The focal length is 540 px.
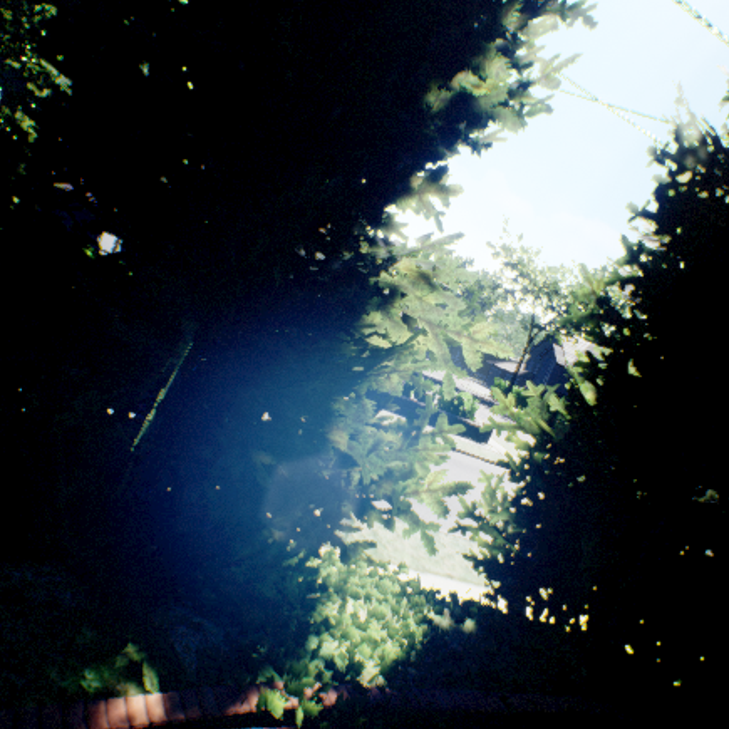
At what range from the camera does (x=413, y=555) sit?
9231mm

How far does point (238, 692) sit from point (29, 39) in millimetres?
72037

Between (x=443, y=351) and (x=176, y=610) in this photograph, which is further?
(x=443, y=351)

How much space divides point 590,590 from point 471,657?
1488mm

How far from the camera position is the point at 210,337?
11.9 ft

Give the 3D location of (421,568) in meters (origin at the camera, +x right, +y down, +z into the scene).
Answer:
(0.98, 3.39, 8.83)

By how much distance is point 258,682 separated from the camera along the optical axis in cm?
305

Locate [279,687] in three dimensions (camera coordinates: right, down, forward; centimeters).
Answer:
(-46, 180, 307)

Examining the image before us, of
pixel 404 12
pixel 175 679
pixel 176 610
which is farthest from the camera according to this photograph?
pixel 404 12

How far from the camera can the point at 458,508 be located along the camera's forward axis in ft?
43.5

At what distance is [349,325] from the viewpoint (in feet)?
11.3

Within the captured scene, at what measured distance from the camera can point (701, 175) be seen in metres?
5.62

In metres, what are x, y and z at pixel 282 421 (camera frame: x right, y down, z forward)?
(-0.46, 0.33, 3.24)

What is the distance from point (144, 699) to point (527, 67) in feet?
18.1

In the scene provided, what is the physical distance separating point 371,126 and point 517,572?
4.77m

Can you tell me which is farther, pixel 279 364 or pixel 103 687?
pixel 279 364

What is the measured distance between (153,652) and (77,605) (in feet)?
1.63

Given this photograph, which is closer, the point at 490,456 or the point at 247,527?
the point at 247,527

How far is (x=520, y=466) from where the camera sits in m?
5.25

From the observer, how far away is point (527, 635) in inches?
196

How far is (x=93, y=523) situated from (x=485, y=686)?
121 inches

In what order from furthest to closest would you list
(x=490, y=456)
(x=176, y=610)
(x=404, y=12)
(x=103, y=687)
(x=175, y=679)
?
(x=490, y=456) → (x=404, y=12) → (x=176, y=610) → (x=175, y=679) → (x=103, y=687)

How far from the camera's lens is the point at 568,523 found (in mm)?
5215
